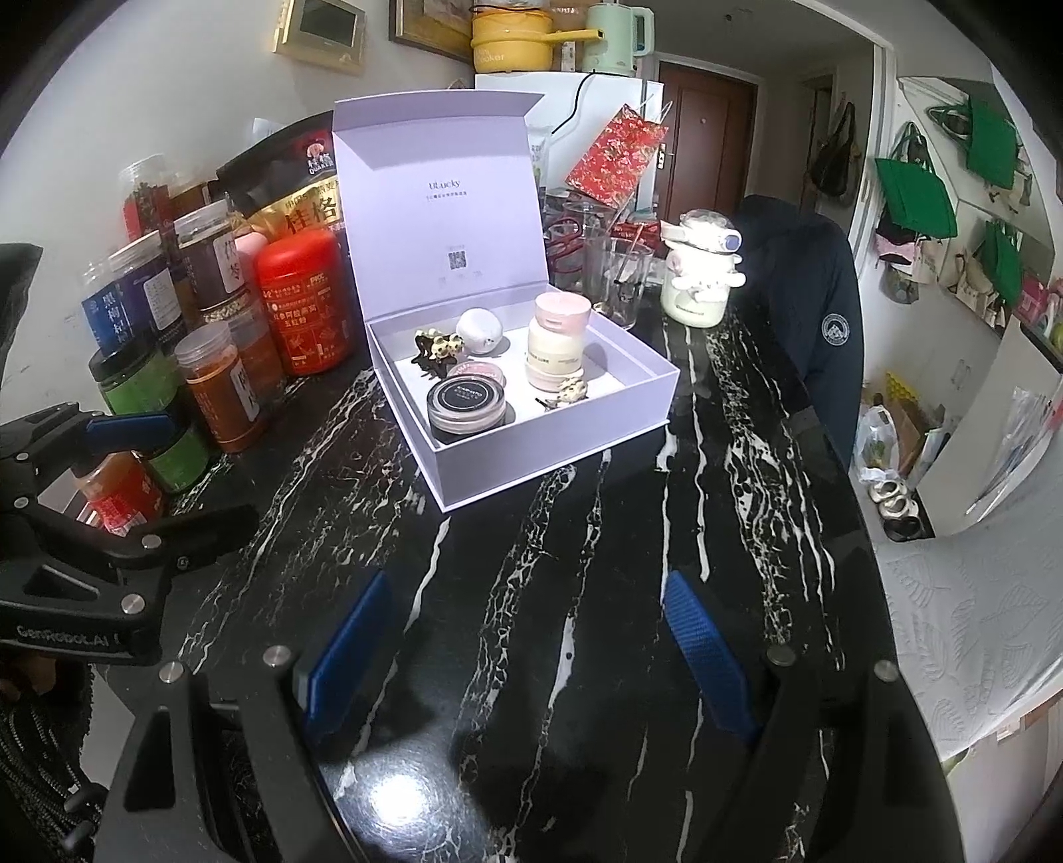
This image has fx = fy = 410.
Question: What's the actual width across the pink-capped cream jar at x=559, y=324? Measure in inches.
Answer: Roughly 2.1 inches.

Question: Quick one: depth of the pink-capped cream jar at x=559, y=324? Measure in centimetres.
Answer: It's 34.0 centimetres away.

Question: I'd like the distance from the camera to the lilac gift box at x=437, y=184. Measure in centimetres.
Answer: It's 35.9 centimetres away.

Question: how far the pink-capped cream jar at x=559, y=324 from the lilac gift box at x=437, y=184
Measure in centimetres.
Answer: They're about 21.8 centimetres apart.

